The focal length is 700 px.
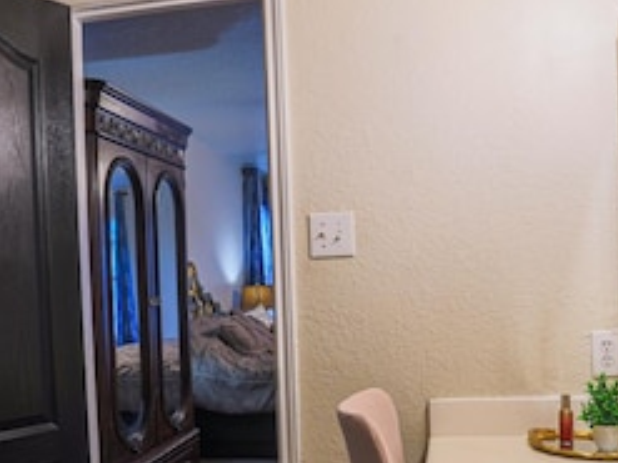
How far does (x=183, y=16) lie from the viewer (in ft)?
10.8

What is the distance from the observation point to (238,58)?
13.8 ft

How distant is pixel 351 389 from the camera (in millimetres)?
1921

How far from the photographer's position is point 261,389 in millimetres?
4214

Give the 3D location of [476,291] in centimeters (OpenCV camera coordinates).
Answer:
(45, 17, 190)

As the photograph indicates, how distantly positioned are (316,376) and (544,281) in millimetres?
671

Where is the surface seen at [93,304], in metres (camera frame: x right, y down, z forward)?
(-0.83, 0.29, 2.66)

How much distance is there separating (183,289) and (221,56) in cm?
136

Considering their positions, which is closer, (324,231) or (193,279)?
(324,231)

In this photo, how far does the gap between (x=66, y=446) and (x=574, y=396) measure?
1.43 meters

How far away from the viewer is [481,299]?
6.22 ft

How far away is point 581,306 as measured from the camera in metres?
1.86

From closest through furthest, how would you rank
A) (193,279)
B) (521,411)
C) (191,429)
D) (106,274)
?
(521,411), (106,274), (191,429), (193,279)

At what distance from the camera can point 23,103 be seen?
6.56 ft

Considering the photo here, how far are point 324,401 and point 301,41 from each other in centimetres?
101

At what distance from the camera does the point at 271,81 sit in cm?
204

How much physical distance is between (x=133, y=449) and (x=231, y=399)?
1360mm

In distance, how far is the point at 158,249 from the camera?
3.41 m

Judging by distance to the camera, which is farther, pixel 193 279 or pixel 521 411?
pixel 193 279

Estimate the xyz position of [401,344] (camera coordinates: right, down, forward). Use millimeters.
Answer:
(255, 321, 1913)

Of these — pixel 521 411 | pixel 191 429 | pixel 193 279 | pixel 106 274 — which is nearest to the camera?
pixel 521 411

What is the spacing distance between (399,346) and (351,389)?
0.18 metres

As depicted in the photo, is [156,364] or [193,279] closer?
[156,364]
